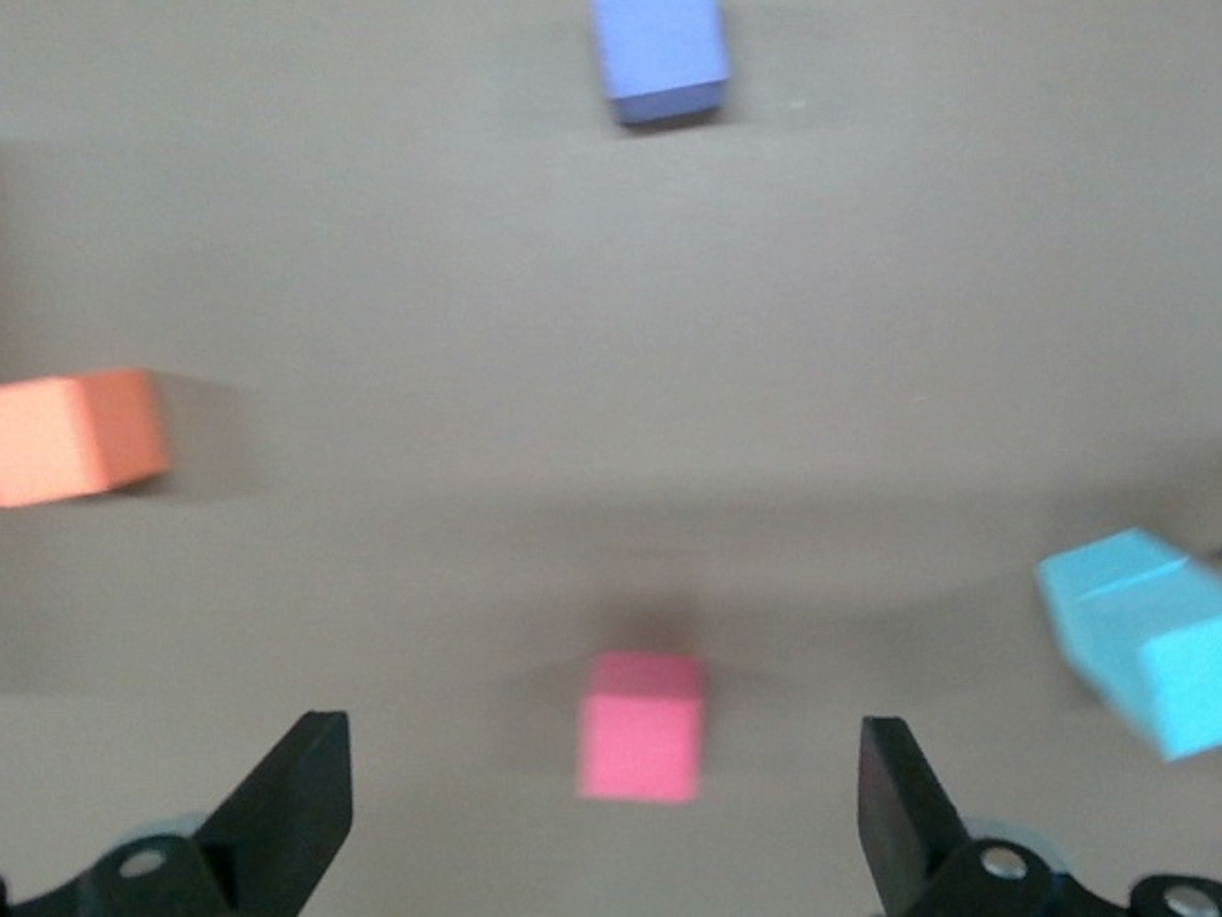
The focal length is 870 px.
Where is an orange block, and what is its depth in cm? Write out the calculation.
Position in the image: (54, 438)
Opposite edges: (51, 377), (71, 496)
Span in the image = √((71 − 51)² + (496 − 377)²) = 121 px
Physical span ≈ 6.3 cm
Depth = focal length × physical span / span in the image = 870 × 6.3 / 121 = 45.3 cm
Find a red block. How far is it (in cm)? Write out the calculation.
Position in the image: (643, 701)
Opposite edges: (637, 799), (646, 654)
Span in the image = √((646 − 637)² + (799 − 654)²) = 145 px
Physical span ≈ 7.8 cm
Depth = focal length × physical span / span in the image = 870 × 7.8 / 145 = 46.8 cm
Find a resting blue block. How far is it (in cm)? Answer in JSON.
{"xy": [1174, 645], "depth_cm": 39.7}
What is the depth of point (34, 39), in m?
0.484
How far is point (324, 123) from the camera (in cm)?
48.7
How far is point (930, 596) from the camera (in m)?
0.513
